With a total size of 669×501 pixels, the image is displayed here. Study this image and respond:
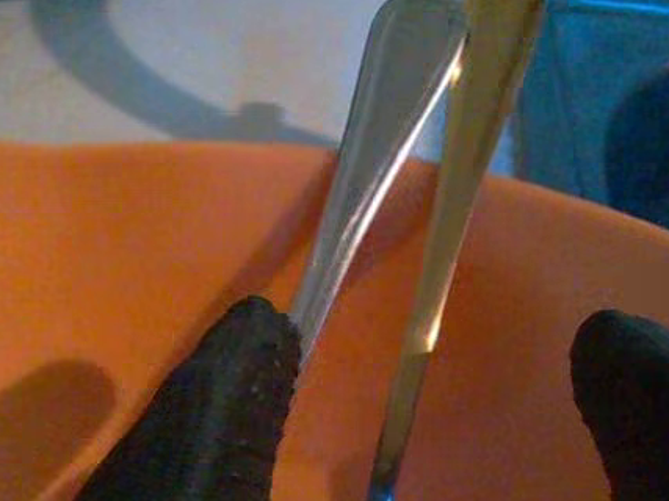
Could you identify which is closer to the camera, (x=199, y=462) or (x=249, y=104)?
(x=199, y=462)

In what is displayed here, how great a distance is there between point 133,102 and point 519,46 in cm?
17.3

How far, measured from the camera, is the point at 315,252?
0.112 m

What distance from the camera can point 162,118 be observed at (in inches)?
9.64

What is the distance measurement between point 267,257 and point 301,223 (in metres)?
0.010

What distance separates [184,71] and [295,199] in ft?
0.507

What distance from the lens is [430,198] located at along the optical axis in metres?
0.121

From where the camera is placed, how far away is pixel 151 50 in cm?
27.3

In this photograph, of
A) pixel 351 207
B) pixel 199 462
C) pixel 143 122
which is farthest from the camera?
pixel 143 122

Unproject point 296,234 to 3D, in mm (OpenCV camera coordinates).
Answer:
(-8, -3, 134)

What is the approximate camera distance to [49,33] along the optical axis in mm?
279

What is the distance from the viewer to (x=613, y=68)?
0.972 ft

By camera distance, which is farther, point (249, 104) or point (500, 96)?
point (249, 104)

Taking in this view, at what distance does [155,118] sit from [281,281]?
0.443ft

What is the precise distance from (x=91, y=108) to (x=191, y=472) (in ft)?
0.700

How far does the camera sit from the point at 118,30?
0.923 feet

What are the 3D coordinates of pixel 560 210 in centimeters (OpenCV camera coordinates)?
(4.2, -0.7, 11.6)

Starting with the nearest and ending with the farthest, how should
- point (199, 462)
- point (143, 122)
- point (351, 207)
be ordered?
point (199, 462) < point (351, 207) < point (143, 122)

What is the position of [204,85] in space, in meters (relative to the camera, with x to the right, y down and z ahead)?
(-0.051, -0.065, 0.259)

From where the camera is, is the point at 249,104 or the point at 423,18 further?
the point at 249,104

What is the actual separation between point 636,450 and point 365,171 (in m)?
0.063

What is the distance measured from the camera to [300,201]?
5.24 inches

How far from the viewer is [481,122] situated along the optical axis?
0.116m
